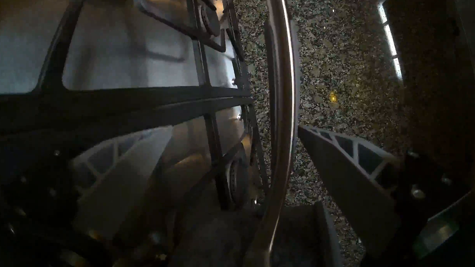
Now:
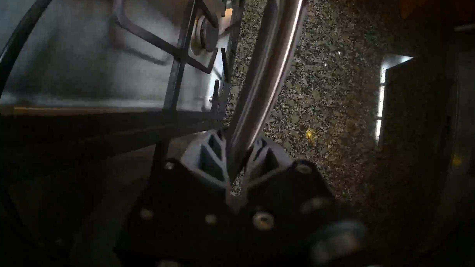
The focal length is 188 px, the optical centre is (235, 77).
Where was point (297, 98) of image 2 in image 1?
[311, 53]
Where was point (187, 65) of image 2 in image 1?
[205, 46]
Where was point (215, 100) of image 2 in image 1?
[239, 79]
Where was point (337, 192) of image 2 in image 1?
[380, 125]
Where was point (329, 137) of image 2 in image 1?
[354, 76]
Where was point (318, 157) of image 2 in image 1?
[351, 99]
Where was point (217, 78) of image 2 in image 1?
[232, 60]
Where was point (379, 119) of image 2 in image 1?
[392, 44]
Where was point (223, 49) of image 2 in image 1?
[228, 30]
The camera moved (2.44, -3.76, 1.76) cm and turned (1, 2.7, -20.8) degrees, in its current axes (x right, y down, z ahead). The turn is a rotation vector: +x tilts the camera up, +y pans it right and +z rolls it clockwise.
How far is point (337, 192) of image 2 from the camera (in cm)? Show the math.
Same point in image 1: (380, 125)
Lens distortion: too large to triangulate
Estimated depth ≈ 41.1 cm
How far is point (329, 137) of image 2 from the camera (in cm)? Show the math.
Same point in image 1: (354, 76)
Lens distortion: too large to triangulate
Estimated depth ≈ 43.7 cm
